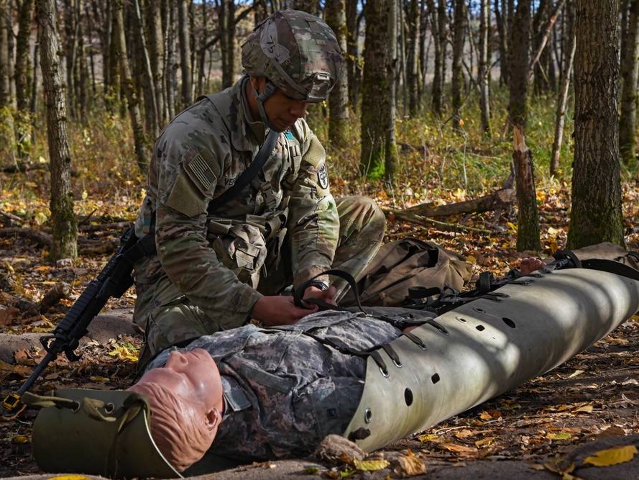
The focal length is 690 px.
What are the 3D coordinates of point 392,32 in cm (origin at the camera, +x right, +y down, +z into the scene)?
(74, -210, 697)

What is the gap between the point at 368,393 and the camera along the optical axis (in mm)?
2098

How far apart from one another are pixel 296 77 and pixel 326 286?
3.01 ft

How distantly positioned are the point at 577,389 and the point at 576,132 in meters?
2.11

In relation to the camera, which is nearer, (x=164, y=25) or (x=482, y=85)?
(x=482, y=85)

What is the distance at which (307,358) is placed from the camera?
229cm

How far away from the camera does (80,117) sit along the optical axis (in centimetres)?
1615

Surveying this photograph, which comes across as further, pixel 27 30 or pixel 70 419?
pixel 27 30

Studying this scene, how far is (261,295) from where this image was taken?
2929mm

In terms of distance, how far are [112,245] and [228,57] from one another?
780cm

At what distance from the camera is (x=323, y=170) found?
145 inches

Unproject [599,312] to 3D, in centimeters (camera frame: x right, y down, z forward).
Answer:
(127, 33, 312)

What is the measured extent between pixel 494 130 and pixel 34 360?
834 centimetres

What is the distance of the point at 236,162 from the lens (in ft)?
10.5

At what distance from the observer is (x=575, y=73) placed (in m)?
4.52

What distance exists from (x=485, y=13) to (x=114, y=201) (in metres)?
6.51

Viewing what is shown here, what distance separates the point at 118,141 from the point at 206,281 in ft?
28.5

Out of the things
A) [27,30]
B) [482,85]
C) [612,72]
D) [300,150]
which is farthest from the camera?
[27,30]

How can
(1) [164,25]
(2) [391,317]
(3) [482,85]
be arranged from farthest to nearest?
(1) [164,25] > (3) [482,85] > (2) [391,317]

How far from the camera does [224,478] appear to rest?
1.89 meters

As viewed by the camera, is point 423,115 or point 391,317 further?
point 423,115

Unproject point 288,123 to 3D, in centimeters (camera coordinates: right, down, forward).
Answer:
(-14, -52, 308)

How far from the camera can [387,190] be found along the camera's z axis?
7372 mm
